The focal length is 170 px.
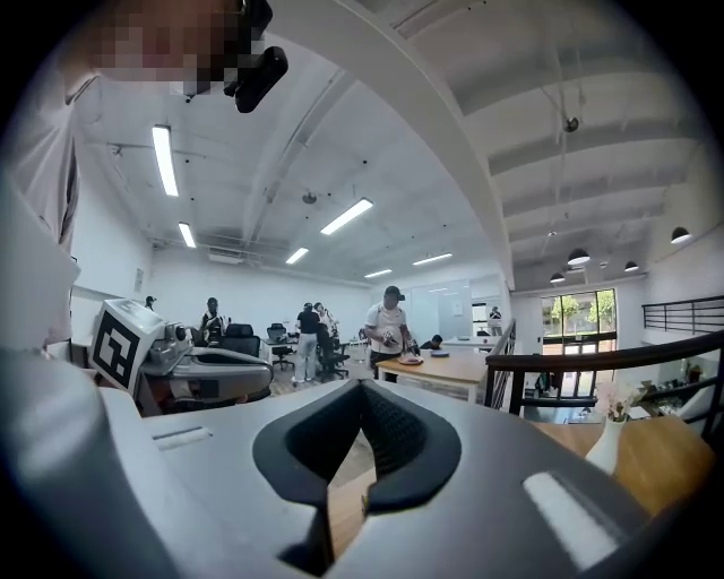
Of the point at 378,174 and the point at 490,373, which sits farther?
the point at 378,174

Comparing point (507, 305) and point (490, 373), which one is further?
point (507, 305)

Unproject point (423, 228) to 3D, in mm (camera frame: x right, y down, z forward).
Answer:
(1762, -1850, 4586)

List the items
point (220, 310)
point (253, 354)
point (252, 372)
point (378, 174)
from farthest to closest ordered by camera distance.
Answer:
point (220, 310)
point (378, 174)
point (253, 354)
point (252, 372)

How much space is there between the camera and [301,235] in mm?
4675

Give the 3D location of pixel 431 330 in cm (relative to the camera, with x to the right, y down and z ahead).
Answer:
(233.1, 124.8, 546.2)

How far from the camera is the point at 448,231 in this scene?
4551 mm

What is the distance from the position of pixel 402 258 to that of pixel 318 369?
4.918 meters

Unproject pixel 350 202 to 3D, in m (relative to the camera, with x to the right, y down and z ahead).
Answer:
(-0.255, -1.950, 3.433)

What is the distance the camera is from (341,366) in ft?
13.038

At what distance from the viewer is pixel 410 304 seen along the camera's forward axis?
6.173 meters

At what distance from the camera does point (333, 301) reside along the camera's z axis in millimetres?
6283

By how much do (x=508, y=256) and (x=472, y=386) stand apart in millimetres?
2510

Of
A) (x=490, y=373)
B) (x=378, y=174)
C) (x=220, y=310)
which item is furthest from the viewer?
(x=220, y=310)

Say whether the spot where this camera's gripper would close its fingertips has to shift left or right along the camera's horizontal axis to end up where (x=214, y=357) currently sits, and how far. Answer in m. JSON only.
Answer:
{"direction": "left", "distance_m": 0.165}

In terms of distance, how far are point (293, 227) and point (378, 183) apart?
253.1 centimetres

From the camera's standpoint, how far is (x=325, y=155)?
2.172 m

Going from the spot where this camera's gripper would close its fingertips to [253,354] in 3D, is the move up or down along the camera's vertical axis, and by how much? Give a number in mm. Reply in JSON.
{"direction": "down", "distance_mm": 723}

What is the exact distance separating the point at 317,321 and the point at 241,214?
294.1cm

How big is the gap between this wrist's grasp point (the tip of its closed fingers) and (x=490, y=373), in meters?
1.030

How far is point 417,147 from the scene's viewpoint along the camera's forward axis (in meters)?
2.033

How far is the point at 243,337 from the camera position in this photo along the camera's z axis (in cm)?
192.8

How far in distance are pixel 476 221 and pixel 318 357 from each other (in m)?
5.235

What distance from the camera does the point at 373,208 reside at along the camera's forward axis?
3.657 meters

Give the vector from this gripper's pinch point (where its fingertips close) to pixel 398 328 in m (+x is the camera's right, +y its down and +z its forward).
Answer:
(0.460, 0.379, 1.965)

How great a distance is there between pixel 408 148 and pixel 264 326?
18.378 ft
